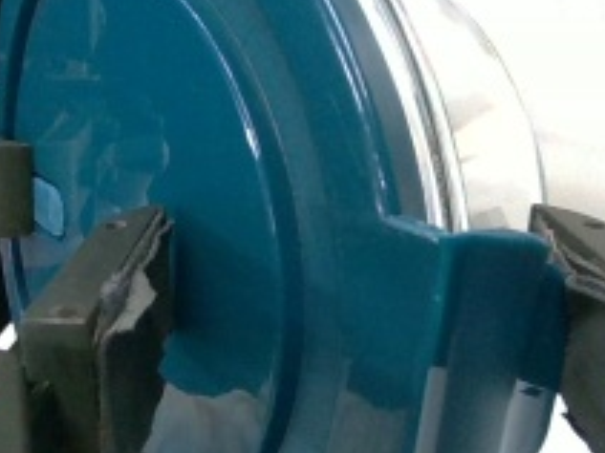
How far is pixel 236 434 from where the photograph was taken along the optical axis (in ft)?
0.287

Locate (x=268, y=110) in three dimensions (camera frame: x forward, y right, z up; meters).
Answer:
(0.077, -0.004, 0.014)

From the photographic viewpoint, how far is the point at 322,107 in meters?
0.071

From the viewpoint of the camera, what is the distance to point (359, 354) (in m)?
0.070

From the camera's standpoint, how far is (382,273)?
6.6 centimetres

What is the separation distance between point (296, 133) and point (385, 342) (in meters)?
0.026

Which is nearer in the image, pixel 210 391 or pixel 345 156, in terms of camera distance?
pixel 345 156

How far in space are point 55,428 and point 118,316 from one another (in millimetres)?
13

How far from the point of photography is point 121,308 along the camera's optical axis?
0.069 metres

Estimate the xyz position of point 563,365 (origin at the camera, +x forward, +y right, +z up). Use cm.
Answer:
(8.0, 3.3, -1.8)

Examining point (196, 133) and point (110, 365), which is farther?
point (196, 133)

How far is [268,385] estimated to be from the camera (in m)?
0.081

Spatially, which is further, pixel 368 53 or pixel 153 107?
pixel 153 107

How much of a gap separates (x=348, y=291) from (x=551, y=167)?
0.292 meters

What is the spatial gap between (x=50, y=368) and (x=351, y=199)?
1.39 inches

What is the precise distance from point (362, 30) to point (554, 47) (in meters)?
0.347

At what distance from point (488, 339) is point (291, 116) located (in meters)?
0.034

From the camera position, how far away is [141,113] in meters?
0.100

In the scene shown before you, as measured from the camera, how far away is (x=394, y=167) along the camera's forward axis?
66mm

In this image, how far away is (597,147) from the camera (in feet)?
1.058

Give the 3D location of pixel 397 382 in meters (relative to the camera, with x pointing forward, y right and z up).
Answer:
(0.066, 0.010, -0.016)
